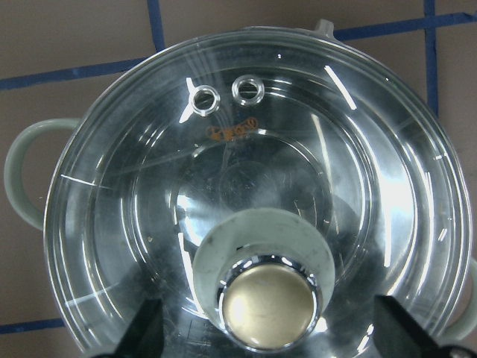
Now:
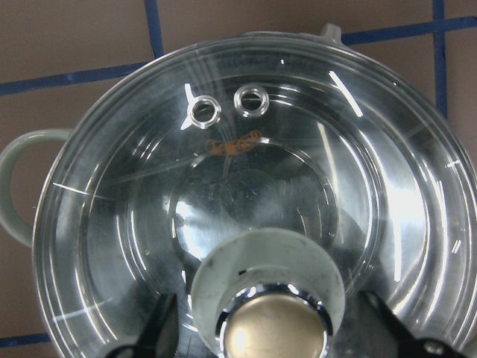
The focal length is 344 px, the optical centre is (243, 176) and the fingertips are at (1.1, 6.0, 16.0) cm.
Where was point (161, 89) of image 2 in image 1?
[164, 80]
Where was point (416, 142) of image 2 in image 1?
[406, 134]
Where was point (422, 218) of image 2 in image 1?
[410, 206]
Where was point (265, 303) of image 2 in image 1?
[260, 273]
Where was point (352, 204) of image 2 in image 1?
[346, 193]
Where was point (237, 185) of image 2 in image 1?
[236, 174]
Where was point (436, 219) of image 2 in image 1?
[424, 208]
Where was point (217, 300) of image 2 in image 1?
[216, 274]
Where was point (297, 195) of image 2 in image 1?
[292, 183]
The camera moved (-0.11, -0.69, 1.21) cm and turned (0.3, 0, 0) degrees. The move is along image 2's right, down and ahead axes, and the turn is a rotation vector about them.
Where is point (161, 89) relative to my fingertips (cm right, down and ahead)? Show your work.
In image 1: (164, 80)
Lens distortion: small
Without the rotation = (164, 80) rotated by (-0.3, 0, 0) degrees = (164, 82)
Disparity in y = 82 - 89 = -7 px, too small to triangulate
Estimated depth ~ 17.6 cm
Right of the camera = (x - centre x) * depth / focal length = (161 - 243) * 17.6 / 344 = -4.2 cm
Down from the camera = (y - centre y) * depth / focal length = (89 - 176) * 17.6 / 344 = -4.5 cm
Offset = (right, down, depth) - fingertips = (-4.2, -4.5, 17.6) - (1.1, 6.0, 16.0) = (-5.3, -10.5, 1.6) cm
Between the fingers? no
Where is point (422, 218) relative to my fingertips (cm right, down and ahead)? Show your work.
In image 1: (410, 206)
Lens distortion: small
Without the rotation = (410, 206) rotated by (-0.3, 0, 0) degrees = (410, 208)
Disparity in x = 410 - 422 = -12 px
Pixels from centre = 410 - 243 = 167 px
Depth = (focal length * move right - pixels from centre * move ahead) / disparity = (344 * (-0.11) - 167 * 1.21) / (-12) = (-37.84 - 202.07) / (-12) = -239.91 / (-12) = 20.0 cm
Right of the camera = (x - centre x) * depth / focal length = (422 - 243) * 20.0 / 344 = 10.4 cm
Down from the camera = (y - centre y) * depth / focal length = (218 - 176) * 20.0 / 344 = 2.4 cm
Offset = (right, down, depth) - fingertips = (10.4, 2.4, 20.0) - (1.1, 6.0, 16.0) = (9.3, -3.6, 4.0) cm
Between the fingers? no
